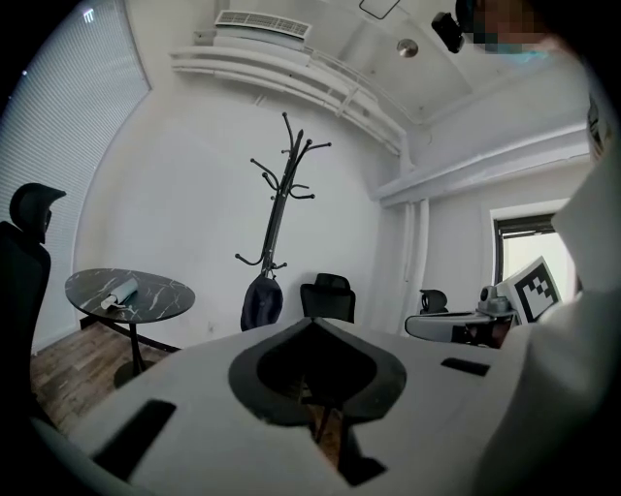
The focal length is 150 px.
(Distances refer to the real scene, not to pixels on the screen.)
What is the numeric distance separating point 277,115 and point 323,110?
66.5cm

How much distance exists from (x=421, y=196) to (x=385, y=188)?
398mm

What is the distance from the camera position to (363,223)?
1593 mm

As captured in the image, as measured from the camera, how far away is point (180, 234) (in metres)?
0.930

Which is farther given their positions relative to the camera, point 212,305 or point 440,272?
point 440,272

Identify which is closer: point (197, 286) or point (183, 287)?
point (183, 287)

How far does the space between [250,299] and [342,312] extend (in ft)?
3.200

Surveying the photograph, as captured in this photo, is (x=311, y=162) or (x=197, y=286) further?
(x=311, y=162)

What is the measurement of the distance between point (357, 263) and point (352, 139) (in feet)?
5.150

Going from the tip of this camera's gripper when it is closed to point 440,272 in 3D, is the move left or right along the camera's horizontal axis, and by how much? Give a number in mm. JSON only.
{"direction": "right", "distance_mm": 1251}

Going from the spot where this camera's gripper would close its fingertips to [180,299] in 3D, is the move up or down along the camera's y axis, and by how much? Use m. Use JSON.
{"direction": "down", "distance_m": 0.258}

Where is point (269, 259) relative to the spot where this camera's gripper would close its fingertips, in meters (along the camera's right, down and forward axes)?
(-0.173, -0.005, 0.458)

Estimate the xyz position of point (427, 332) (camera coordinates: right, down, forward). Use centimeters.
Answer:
(13.1, 9.7, 12.5)

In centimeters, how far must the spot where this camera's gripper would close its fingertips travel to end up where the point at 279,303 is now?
43.9

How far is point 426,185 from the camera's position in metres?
1.164

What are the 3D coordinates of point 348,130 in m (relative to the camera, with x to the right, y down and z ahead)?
(0.502, -1.554, 1.608)

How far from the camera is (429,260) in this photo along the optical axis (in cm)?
125.5

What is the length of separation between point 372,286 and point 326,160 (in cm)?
151.9

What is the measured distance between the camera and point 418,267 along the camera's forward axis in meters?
1.225

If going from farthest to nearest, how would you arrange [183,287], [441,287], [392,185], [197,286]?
1. [392,185]
2. [441,287]
3. [197,286]
4. [183,287]

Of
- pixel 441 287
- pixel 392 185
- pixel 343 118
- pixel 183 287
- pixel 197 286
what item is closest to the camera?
pixel 183 287

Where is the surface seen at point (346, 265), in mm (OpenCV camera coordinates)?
(372, 196, 1482)

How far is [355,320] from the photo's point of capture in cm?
151.2

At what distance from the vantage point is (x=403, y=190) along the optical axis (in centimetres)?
141.7

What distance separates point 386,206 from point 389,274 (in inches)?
34.19

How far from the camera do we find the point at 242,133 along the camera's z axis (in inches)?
44.61

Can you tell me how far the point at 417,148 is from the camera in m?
1.376
